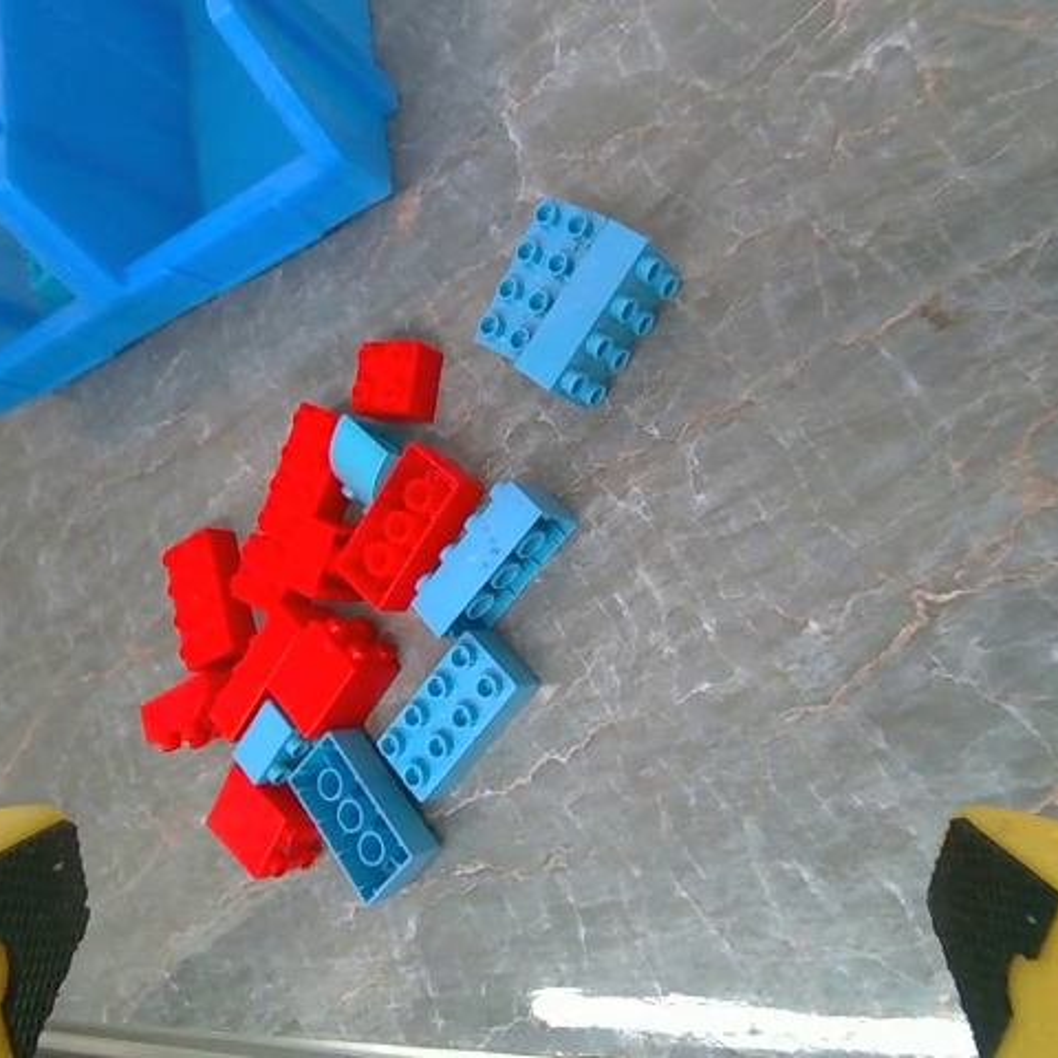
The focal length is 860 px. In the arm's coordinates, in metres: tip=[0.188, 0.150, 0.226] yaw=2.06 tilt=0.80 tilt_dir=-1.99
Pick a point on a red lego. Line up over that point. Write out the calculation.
Red lego: at (397, 373)
Going straight down, the gripper lands at: (864, 715)
Error right in the picture ≈ -0.175 m
Error up in the picture ≈ 0.138 m
Picture right, in the arm's axes = (cos(yaw), sin(yaw)) = (cos(2.06), sin(2.06)) = (-0.470, 0.883)
Picture up, in the arm's axes = (-sin(yaw), cos(yaw)) = (-0.883, -0.470)
Move = error right × picture right + error up × picture up = -0.175 × (-0.470, 0.883) + 0.138 × (-0.883, -0.470) = (-0.040, -0.219) m
Goal = tip + move = (0.188, 0.150) + (-0.040, -0.219) = (0.148, -0.069) m
Distance to move = √((-0.040)² + (-0.219)²) = 0.223 m
Lined up to begin with (within 0.02 m)? 0.223 ≥ 0.02, so no
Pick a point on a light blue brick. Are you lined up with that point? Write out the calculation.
Light blue brick: at (481, 684)
Going straight down, the gripper lands at: (864, 715)
Error right in the picture ≈ -0.131 m
Error up in the picture ≈ 0.009 m
Picture right, in the arm's axes = (cos(yaw), sin(yaw)) = (cos(2.06), sin(2.06)) = (-0.470, 0.883)
Picture up, in the arm's axes = (-sin(yaw), cos(yaw)) = (-0.883, -0.470)
Move = error right × picture right + error up × picture up = -0.131 × (-0.470, 0.883) + 0.009 × (-0.883, -0.470) = (0.054, -0.120) m
Goal = tip + move = (0.188, 0.150) + (0.054, -0.120) = (0.242, 0.030) m
Distance to move = √(0.054² + (-0.120)²) = 0.132 m
Lined up (within 0.02 m)? 0.132 ≥ 0.02, so no
